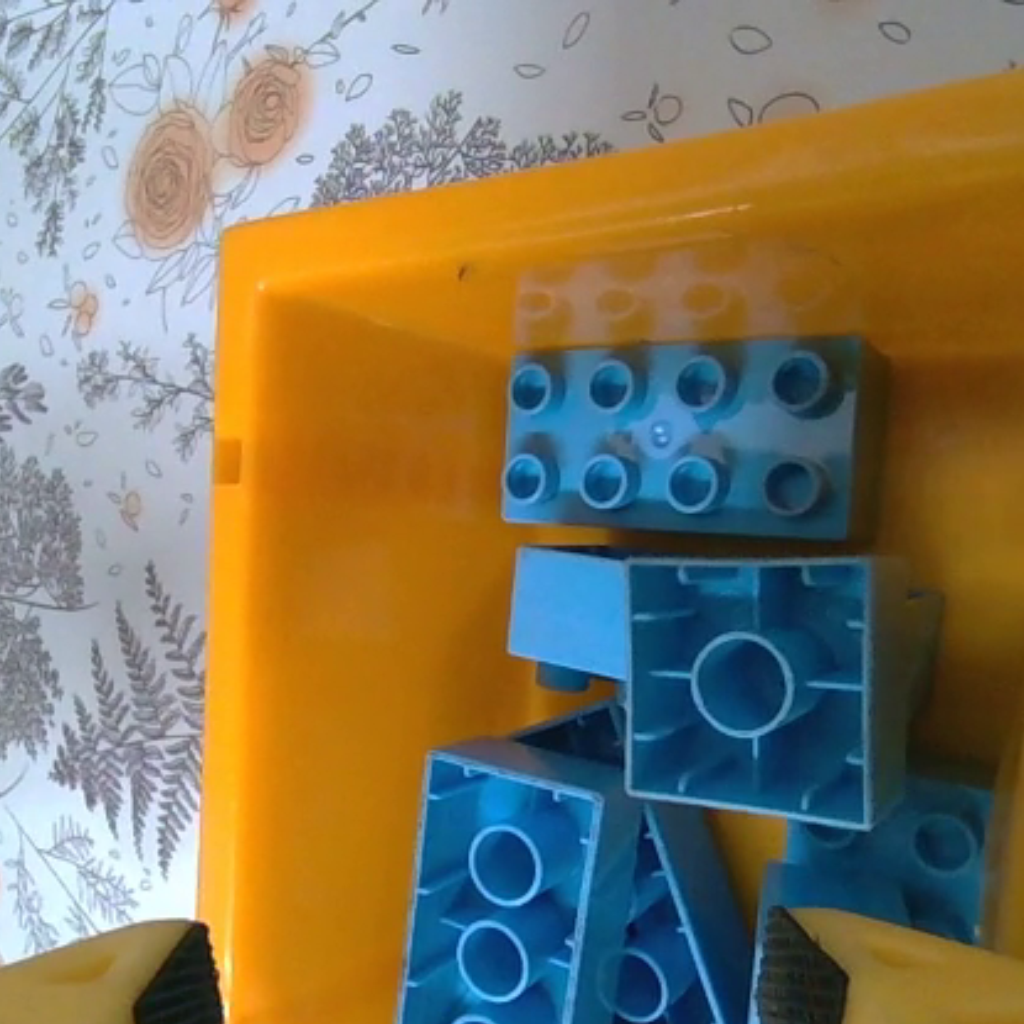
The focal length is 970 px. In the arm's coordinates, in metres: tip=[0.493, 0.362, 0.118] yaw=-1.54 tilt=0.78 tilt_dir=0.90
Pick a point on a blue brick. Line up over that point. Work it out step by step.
Blue brick: at (771, 677)
Going straight down, the gripper lands at: (764, 822)
Error right in the image ≈ 0.010 m
Error up in the image ≈ 0.025 m
Image right, in the arm's axes = (cos(yaw), sin(yaw)) = (cos(-1.54), sin(-1.54)) = (0.031, -1.000)
Image up, in the arm's axes = (-sin(yaw), cos(yaw)) = (1.000, 0.031)
Move = error right × image right + error up × image up = 0.010 × (0.031, -1.000) + 0.025 × (1.000, 0.031) = (0.025, -0.009) m
Goal = tip + move = (0.493, 0.362) + (0.025, -0.009) = (0.518, 0.353) m
Distance to move = √(0.025² + (-0.009)²) = 0.027 m
Lined up already (within 0.02 m)? 0.027 ≥ 0.02, so no
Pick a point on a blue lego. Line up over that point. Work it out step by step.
Blue lego: at (714, 437)
Going straight down, the gripper lands at: (764, 822)
Error right in the image ≈ -0.003 m
Error up in the image ≈ 0.060 m
Image right, in the arm's axes = (cos(yaw), sin(yaw)) = (cos(-1.54), sin(-1.54)) = (0.031, -1.000)
Image up, in the arm's axes = (-sin(yaw), cos(yaw)) = (1.000, 0.031)
Move = error right × image right + error up × image up = -0.003 × (0.031, -1.000) + 0.060 × (1.000, 0.031) = (0.060, 0.005) m
Goal = tip + move = (0.493, 0.362) + (0.060, 0.005) = (0.553, 0.367) m
Distance to move = √(0.060² + 0.005²) = 0.060 m
Lined up already (within 0.02 m)? 0.060 ≥ 0.02, so no
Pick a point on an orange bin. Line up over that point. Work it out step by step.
Orange bin: at (1010, 228)
Going straight down, the gripper lands at: (764, 822)
Error right in the image ≈ 0.043 m
Error up in the image ≈ 0.070 m
Image right, in the arm's axes = (cos(yaw), sin(yaw)) = (cos(-1.54), sin(-1.54)) = (0.031, -1.000)
Image up, in the arm's axes = (-sin(yaw), cos(yaw)) = (1.000, 0.031)
Move = error right × image right + error up × image up = 0.043 × (0.031, -1.000) + 0.070 × (1.000, 0.031) = (0.071, -0.041) m
Goal = tip + move = (0.493, 0.362) + (0.071, -0.041) = (0.564, 0.321) m
Distance to move = √(0.071² + (-0.041)²) = 0.082 m
Lined up already (within 0.02 m)? 0.082 ≥ 0.02, so no
